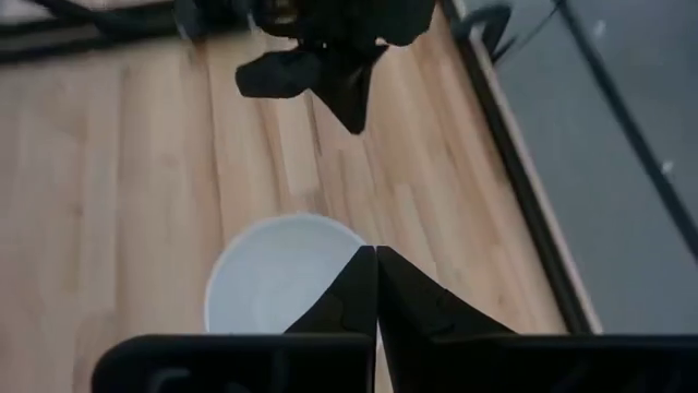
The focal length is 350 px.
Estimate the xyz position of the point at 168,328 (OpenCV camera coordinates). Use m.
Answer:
(-0.212, 0.154, 0.416)

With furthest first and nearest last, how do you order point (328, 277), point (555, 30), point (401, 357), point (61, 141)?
1. point (555, 30)
2. point (61, 141)
3. point (328, 277)
4. point (401, 357)

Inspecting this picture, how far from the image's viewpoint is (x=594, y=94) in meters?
1.628

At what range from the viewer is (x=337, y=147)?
1.640 feet

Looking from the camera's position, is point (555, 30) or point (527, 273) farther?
point (555, 30)

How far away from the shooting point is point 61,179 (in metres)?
0.484

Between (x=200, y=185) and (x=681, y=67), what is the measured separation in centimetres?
210.7

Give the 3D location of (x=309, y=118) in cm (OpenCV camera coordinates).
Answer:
(-5.5, -11.8, 51.7)

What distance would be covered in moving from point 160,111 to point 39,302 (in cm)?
29.2

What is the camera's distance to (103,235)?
45.6cm

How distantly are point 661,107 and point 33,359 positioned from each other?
214.4 centimetres

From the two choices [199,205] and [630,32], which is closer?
[199,205]

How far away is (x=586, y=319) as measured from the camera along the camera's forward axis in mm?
406

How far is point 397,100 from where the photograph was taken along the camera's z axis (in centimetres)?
52.8

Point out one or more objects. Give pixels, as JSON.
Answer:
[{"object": "white bowl", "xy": [281, 276]}]

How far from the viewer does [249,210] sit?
467 millimetres

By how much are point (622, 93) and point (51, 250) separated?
6.642 feet

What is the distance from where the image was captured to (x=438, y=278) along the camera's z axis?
434 mm
